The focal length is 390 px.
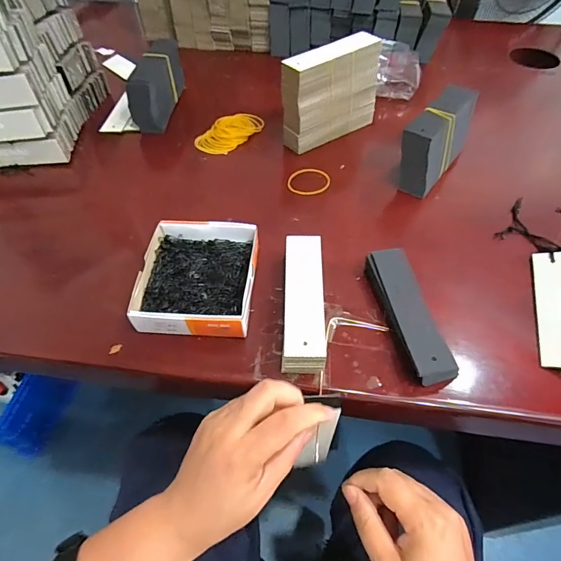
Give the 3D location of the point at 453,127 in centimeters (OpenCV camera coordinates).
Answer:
(19.1, -16.9, 43.3)

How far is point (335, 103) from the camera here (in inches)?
18.99

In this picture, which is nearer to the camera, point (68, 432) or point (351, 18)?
point (351, 18)

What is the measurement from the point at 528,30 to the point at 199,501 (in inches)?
46.27

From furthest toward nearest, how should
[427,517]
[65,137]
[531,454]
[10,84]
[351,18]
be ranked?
[531,454], [351,18], [65,137], [10,84], [427,517]

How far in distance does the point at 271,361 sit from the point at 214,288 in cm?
8.9

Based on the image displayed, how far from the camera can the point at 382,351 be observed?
0.338m

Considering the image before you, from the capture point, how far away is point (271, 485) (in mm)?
284

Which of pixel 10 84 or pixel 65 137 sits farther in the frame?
pixel 65 137

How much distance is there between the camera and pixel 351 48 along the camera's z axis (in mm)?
450

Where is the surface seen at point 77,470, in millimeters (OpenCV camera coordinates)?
(-499, 465, 966)

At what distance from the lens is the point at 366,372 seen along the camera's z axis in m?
0.327

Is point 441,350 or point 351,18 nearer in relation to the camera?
point 441,350

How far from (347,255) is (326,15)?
44.9 centimetres

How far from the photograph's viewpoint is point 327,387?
317mm

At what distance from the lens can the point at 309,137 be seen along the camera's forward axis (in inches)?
19.46

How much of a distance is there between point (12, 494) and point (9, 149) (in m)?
0.848

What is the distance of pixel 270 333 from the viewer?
34.8 cm

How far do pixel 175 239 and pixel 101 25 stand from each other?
1.016m

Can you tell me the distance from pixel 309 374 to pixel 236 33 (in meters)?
0.606

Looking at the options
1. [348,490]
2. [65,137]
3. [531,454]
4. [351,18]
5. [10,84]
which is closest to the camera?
[348,490]

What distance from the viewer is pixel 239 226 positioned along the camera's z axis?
384 mm

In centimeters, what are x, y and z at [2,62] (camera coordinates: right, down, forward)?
(-27.8, -21.9, 39.4)
